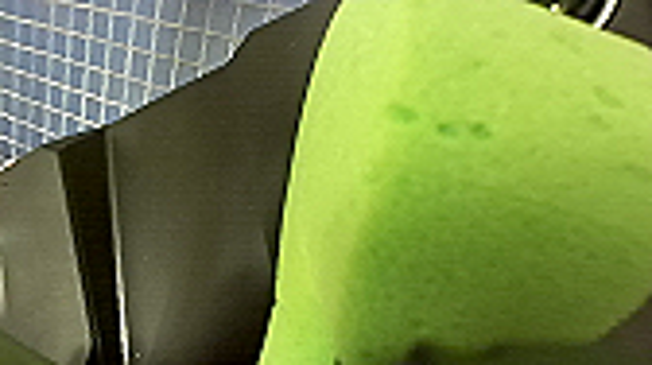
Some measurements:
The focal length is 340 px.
Can you tell how far the spot at pixel 176,293 is from the camera?
a) 7.4 centimeters
b) 14.5 centimeters
c) 28.6 centimeters
d) 3.7 centimeters
-> c) 28.6 centimeters
How far would I have to move to get from the spot at pixel 176,293 to the spot at pixel 269,223 in a straight line?
a) 6.8 centimeters
b) 45.8 centimeters
c) 24.3 centimeters
d) 12.9 centimeters
-> d) 12.9 centimeters
From this vantage point, how far off is the spot at pixel 254,207?
a) 5.8 centimeters
b) 25.6 centimeters
c) 12.2 centimeters
-> b) 25.6 centimeters
